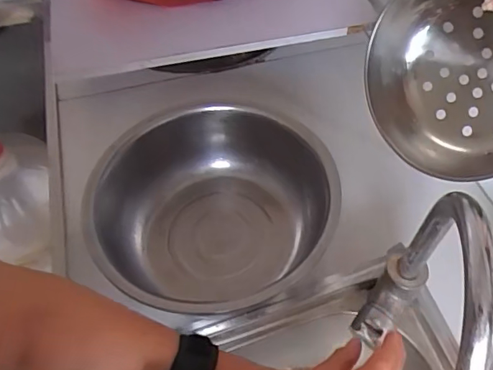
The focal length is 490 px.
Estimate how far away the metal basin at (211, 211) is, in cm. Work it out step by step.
Edge pixels: (82, 209), (339, 209)
Physical size ~ 33.2 cm
Size in the image = 339 - 82 = 257 px
Distance from the camera = focal length * physical size / size in the image = 490 * 33.2 / 257 = 63.3 cm
